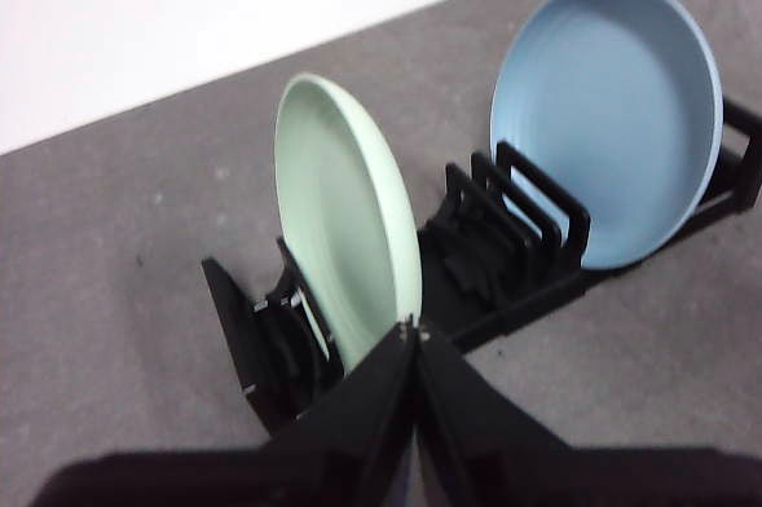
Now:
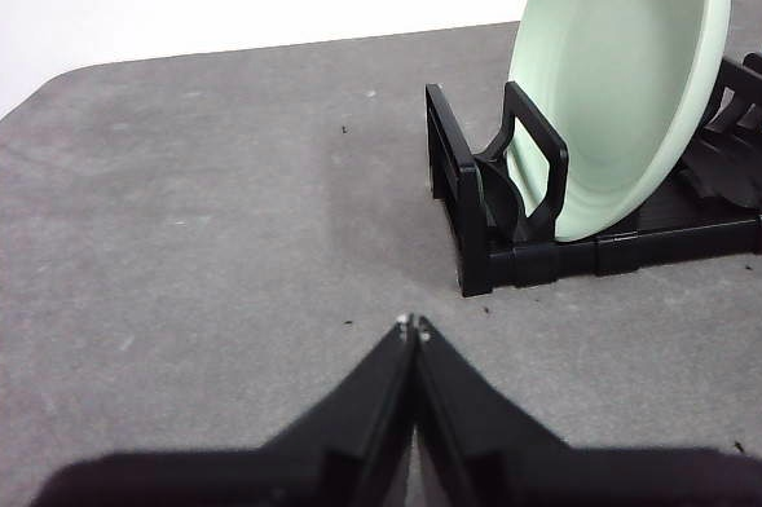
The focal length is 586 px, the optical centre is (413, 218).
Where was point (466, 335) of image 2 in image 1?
hidden
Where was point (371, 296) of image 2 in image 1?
hidden
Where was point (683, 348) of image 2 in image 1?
hidden
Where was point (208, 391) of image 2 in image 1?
out of view
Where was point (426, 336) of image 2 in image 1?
on the gripper
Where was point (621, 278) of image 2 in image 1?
hidden
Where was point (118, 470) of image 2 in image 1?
on the gripper
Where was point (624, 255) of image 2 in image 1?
hidden
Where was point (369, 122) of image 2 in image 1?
[164, 242]
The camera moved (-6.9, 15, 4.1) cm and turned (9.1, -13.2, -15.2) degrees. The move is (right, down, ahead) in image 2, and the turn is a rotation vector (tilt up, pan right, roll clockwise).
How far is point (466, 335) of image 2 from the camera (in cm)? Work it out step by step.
In image 1: hidden, so can't triangulate
Estimated depth ≈ 29.3 cm
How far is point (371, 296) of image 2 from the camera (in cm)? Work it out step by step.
In image 1: hidden, so can't triangulate
Estimated depth ≈ 32.2 cm
